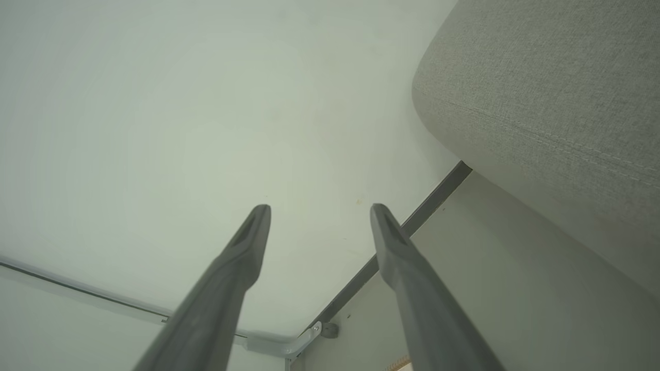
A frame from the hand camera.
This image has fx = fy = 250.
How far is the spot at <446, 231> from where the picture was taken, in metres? That's 0.651 metres.
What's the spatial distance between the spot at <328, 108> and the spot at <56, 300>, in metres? approx 0.883 metres
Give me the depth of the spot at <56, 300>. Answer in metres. Maybe 0.644 metres.
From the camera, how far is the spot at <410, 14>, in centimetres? Looks like 45.3 centimetres.
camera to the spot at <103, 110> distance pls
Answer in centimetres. 48.0 centimetres or so.
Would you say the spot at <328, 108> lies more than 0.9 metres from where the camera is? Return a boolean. false
